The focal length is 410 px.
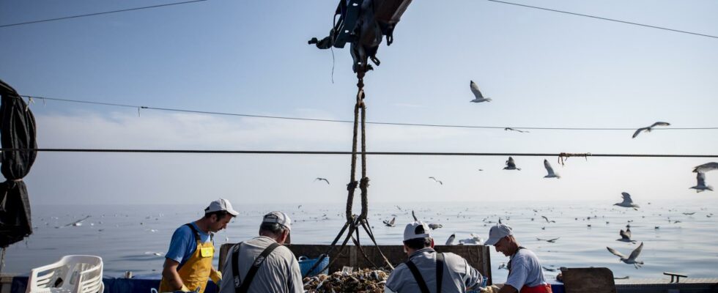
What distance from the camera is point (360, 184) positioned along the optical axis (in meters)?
5.05

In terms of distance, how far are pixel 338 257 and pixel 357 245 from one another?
700 millimetres

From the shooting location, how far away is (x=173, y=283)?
3258 mm

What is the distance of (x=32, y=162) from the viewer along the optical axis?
4.84m

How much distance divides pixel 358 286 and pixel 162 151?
2.58 metres

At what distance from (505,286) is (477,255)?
1.81 meters

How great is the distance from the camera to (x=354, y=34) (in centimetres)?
502

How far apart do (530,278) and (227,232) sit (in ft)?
114

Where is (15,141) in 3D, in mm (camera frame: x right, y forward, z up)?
(-4019, 4742, 64)

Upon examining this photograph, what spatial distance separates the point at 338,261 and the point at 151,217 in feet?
265

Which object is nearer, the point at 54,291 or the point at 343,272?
the point at 54,291

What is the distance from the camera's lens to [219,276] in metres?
3.97

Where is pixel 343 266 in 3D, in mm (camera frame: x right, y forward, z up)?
(-211, 5703, -1683)

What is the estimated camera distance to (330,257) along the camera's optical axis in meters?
5.72

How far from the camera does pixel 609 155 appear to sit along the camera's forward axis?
4555 mm

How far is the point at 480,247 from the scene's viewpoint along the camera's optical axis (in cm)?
545

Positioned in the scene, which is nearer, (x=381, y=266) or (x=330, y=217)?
(x=381, y=266)

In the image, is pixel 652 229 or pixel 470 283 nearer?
pixel 470 283

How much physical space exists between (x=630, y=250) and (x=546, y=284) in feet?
93.6

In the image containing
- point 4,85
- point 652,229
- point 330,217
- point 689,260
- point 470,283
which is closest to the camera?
point 470,283

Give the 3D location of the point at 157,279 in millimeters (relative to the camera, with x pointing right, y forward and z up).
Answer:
(-2797, 5645, -1849)

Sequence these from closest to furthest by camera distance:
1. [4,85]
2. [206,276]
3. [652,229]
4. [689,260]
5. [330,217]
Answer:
[206,276] < [4,85] < [689,260] < [652,229] < [330,217]

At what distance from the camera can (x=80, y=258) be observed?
428cm
